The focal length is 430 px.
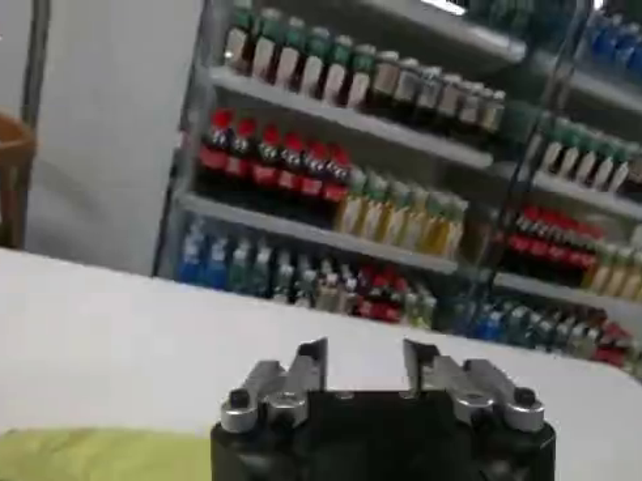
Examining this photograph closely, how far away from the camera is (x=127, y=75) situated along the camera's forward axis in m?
1.654

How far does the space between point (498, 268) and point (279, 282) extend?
2.452 feet

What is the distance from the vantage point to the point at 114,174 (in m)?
1.747

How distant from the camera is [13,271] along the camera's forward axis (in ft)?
1.586

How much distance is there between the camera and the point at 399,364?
1.704ft

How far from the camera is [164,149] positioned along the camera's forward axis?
5.691ft

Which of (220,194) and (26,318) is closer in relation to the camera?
(26,318)

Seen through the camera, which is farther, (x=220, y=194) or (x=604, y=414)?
(x=220, y=194)

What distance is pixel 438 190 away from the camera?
1.483 m

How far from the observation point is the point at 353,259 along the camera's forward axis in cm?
156.0

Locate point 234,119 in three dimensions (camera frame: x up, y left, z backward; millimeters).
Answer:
(376, 266, -1359)

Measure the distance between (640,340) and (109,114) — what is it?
2855 millimetres

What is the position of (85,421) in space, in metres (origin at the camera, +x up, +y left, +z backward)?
(-0.130, 0.169, -0.315)

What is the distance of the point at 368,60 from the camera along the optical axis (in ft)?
4.102

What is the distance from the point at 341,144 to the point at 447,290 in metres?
0.662

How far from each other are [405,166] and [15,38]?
1488 millimetres

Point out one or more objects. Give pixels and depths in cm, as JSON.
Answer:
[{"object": "shirt", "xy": [80, 451], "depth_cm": 28.8}]

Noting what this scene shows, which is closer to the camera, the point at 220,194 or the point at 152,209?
the point at 220,194
